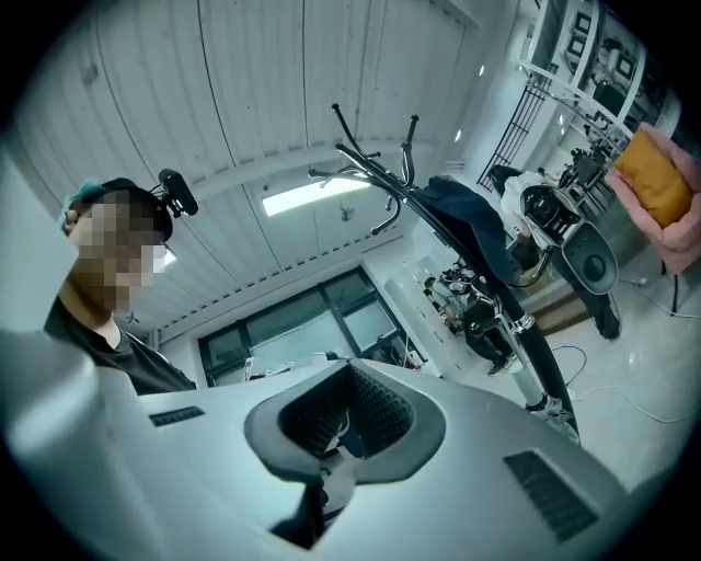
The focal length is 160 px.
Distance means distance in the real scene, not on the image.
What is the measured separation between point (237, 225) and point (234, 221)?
51 mm

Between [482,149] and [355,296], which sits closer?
[355,296]

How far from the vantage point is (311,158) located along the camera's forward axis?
131.9cm

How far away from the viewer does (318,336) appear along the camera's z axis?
109.48 inches

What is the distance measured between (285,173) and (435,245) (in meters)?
3.21

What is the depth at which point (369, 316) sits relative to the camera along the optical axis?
298.4 cm

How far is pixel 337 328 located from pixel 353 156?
107.02 inches

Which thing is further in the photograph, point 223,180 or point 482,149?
point 482,149

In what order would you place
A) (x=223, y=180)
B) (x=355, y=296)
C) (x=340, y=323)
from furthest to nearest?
(x=355, y=296)
(x=340, y=323)
(x=223, y=180)

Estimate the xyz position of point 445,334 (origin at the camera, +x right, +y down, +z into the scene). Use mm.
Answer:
(1344, 774, 2081)

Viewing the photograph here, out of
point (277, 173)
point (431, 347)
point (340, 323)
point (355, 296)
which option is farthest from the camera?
point (355, 296)

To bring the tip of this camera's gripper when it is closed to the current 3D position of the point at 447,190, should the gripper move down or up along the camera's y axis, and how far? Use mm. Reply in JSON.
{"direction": "up", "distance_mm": 231}

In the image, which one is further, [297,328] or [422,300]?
[297,328]

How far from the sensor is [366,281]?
332.3 centimetres

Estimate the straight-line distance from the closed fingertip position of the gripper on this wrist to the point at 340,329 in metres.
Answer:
2.87

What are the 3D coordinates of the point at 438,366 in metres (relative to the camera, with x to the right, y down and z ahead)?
(1.364, 1.332, 2.193)

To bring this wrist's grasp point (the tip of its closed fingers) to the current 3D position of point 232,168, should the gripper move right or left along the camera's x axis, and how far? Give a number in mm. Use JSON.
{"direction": "left", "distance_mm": 1035}

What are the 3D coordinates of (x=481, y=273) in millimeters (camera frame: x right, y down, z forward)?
(254, -12, 271)

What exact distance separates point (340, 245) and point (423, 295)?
1.69 m

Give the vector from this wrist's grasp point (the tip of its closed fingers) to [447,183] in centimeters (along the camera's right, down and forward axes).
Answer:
(20.4, -24.7, 17.1)

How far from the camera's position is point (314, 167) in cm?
155.8

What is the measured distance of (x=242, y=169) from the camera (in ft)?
3.71

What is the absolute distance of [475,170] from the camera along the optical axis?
491.3 cm

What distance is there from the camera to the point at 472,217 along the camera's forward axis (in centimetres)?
23.5

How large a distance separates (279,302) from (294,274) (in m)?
0.68

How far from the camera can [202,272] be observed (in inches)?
69.29

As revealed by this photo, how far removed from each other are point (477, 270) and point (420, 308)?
2.17 meters
